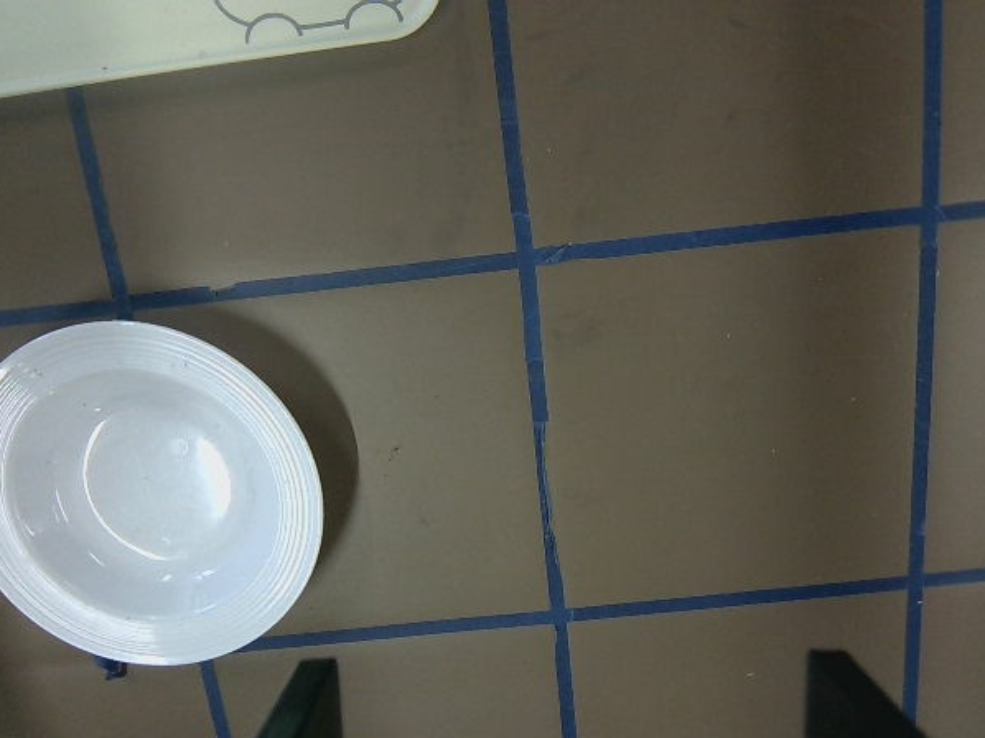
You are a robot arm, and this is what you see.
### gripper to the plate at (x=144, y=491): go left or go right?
Left

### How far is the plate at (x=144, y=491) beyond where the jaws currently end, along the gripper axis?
0.325 meters

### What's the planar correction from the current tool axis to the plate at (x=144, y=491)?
0.248 meters to the left / 0.034 meters down

